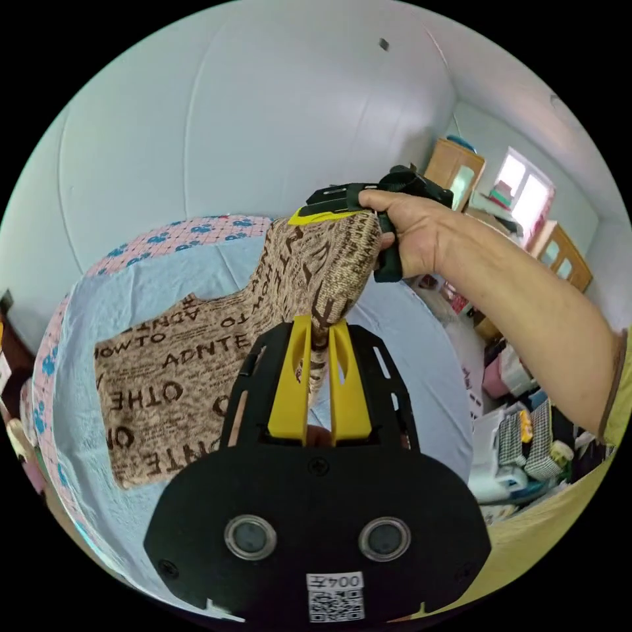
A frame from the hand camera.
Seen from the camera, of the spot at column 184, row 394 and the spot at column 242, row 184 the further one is the spot at column 242, row 184.
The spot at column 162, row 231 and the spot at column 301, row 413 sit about 113.0 cm from each other.
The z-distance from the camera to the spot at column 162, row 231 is 69.0 cm.
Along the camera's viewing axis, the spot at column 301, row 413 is 6.7 cm out.
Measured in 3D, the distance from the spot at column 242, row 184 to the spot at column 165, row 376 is 112.8 cm.
